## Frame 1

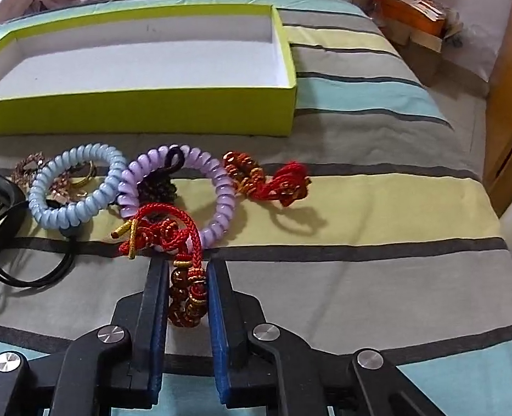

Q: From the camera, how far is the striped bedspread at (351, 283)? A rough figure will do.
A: The striped bedspread at (351, 283) sits about 145 mm away.
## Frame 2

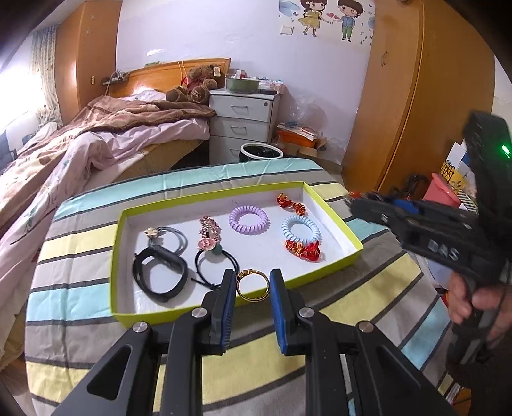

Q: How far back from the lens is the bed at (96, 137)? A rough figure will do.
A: Around 496 mm.
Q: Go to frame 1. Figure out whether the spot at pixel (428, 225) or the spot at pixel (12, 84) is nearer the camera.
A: The spot at pixel (428, 225) is the nearer one.
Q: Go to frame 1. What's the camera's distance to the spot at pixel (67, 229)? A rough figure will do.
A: The depth is 146 mm.
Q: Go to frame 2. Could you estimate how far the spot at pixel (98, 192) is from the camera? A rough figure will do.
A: Estimated at 285 mm.
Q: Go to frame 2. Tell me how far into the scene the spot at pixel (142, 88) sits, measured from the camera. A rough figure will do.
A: Approximately 1455 mm.
